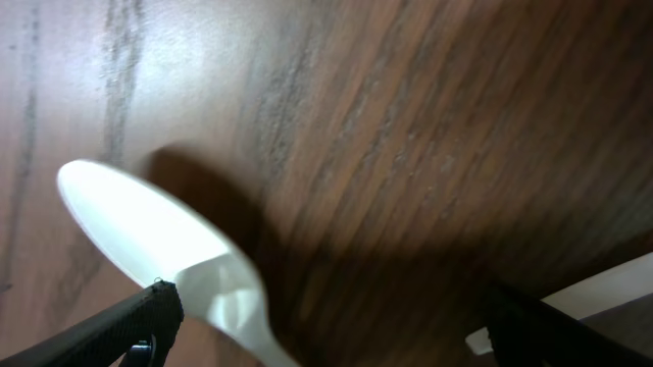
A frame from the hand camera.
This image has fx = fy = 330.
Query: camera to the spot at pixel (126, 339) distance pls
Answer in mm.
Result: 74 millimeters
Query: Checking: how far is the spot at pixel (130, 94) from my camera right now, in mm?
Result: 82 millimeters
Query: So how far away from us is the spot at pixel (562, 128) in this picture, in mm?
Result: 76 millimeters
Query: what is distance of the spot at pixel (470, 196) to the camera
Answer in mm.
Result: 84 millimeters
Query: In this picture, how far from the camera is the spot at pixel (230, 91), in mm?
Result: 80 millimeters
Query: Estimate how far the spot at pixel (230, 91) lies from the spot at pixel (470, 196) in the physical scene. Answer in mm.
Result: 65 millimeters
